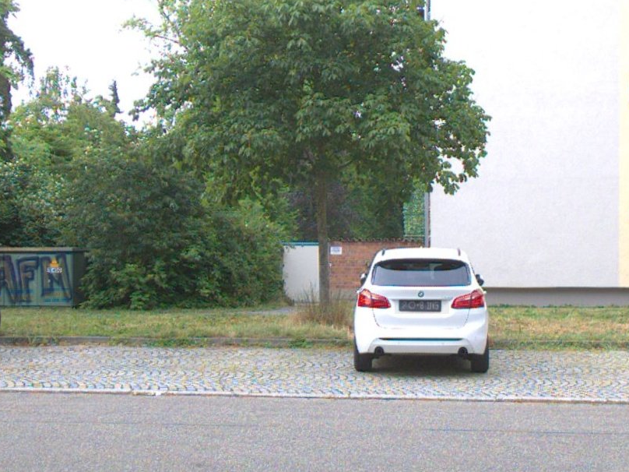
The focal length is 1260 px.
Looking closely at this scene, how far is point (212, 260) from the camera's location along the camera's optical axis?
3001cm

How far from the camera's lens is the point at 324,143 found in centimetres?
2237

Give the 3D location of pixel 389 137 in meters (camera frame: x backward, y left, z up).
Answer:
(-19.74, -1.18, 1.47)

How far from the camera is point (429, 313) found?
1610cm

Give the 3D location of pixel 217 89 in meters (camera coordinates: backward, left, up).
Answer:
(-20.87, 1.61, 2.32)

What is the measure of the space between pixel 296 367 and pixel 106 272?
13.0m

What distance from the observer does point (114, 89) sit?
2693 inches

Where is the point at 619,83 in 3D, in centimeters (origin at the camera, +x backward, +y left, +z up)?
(-3141, -762, 363)

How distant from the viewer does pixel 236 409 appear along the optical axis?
38.8ft

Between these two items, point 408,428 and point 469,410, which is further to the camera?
point 469,410

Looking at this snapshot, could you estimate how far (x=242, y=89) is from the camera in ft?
68.9

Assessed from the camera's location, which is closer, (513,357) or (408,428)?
(408,428)

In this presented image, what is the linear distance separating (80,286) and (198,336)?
36.0ft

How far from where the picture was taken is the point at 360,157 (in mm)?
22442

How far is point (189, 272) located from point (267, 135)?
10.2 meters

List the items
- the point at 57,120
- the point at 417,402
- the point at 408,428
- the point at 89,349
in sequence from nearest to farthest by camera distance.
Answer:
the point at 408,428, the point at 417,402, the point at 89,349, the point at 57,120

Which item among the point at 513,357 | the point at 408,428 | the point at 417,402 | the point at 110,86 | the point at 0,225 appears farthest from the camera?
the point at 110,86

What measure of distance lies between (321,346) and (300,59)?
4413 millimetres

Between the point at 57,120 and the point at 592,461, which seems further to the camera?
the point at 57,120

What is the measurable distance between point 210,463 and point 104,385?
22.4ft

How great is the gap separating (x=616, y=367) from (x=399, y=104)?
20.8 feet

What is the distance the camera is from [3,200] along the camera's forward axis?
32.5 meters

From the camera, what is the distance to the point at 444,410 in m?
12.1
